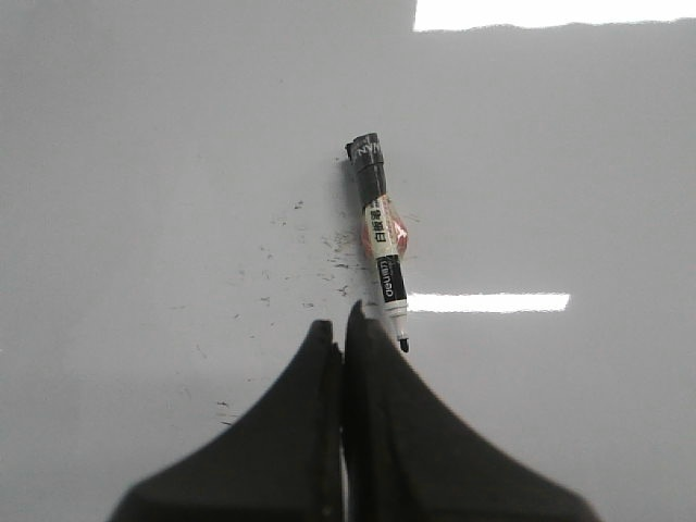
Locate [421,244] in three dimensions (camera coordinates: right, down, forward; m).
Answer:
(0.048, 0.005, 0.353)

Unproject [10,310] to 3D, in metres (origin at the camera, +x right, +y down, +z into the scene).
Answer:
(-0.215, 0.047, 0.342)

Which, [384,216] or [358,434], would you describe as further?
[384,216]

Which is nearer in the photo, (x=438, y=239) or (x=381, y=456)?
(x=381, y=456)

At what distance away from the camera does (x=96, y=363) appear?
33.7cm

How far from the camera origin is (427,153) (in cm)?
36.3

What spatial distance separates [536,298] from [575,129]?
11.9cm

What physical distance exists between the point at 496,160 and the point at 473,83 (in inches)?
2.26

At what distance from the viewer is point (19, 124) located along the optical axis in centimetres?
36.3

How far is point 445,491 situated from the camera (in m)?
0.060

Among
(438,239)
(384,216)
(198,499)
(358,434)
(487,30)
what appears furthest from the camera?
(487,30)

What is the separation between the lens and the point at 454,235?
354 mm

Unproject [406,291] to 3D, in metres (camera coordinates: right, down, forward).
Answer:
(0.037, 0.036, 0.347)

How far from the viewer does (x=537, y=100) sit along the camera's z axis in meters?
0.370

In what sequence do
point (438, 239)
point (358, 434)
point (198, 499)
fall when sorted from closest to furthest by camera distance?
1. point (198, 499)
2. point (358, 434)
3. point (438, 239)

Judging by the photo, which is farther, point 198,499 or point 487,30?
point 487,30

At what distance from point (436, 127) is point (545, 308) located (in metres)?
0.140

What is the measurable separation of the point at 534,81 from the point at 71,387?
1.197 feet

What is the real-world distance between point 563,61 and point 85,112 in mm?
331

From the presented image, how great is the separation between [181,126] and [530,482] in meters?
0.346

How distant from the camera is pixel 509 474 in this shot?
0.065m

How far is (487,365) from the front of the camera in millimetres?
339

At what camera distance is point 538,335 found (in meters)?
0.342
